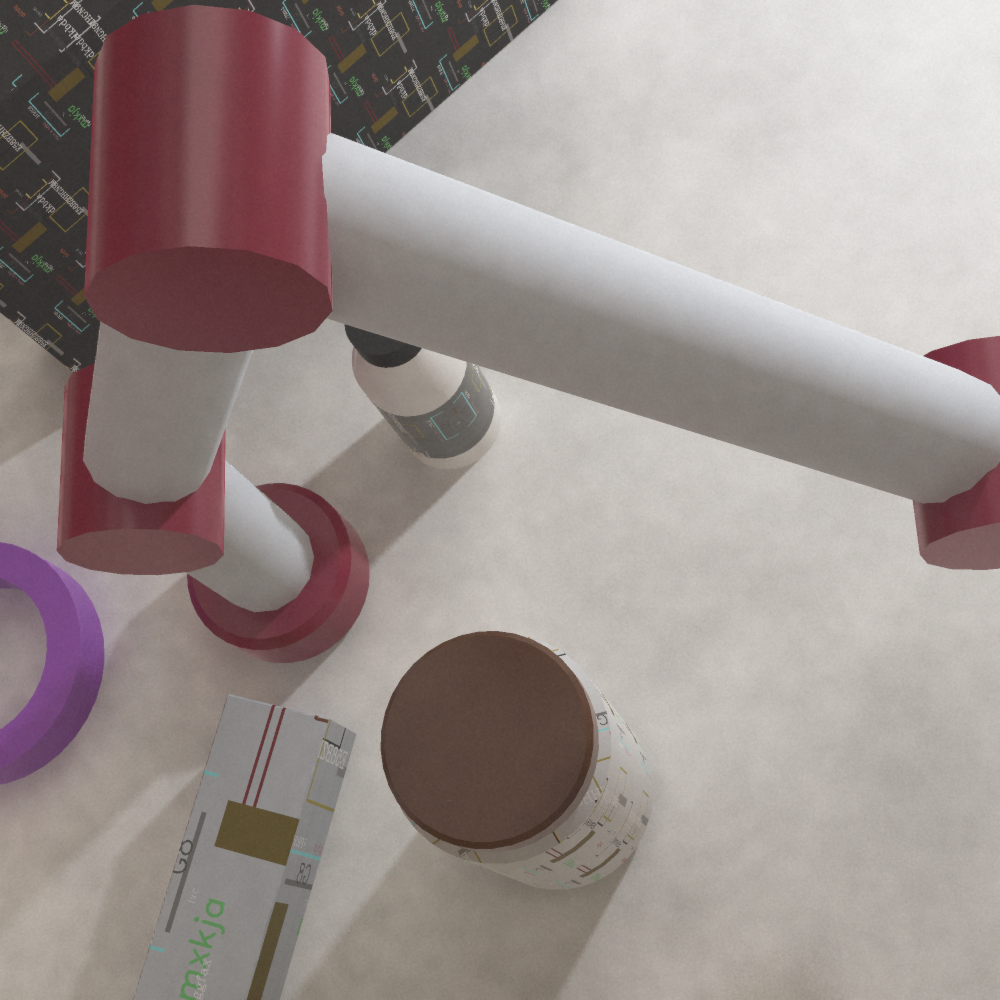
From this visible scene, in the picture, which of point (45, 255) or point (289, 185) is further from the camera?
point (45, 255)

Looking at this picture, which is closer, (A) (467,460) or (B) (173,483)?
(B) (173,483)

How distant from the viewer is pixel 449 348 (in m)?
0.408

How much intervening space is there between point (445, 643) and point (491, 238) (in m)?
0.182

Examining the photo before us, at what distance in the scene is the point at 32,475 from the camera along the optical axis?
75.5 cm

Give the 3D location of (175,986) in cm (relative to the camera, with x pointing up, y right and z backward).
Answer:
(-19.2, -12.8, -62.5)

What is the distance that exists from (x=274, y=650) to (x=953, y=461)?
0.309 meters

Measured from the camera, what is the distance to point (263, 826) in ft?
2.091

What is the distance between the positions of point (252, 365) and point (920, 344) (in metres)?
0.304

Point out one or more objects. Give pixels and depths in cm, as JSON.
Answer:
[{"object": "jar", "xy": [516, 761], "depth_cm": 51.8}]

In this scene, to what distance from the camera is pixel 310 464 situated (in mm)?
726

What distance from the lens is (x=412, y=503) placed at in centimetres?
70.9

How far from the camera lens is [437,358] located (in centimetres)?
62.8

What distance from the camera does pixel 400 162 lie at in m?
0.391

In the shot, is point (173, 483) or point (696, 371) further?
point (173, 483)

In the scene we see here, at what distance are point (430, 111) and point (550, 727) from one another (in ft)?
1.197

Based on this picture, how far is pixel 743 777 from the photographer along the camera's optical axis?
642mm

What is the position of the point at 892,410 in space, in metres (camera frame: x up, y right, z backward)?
(0.026, 0.115, -0.466)
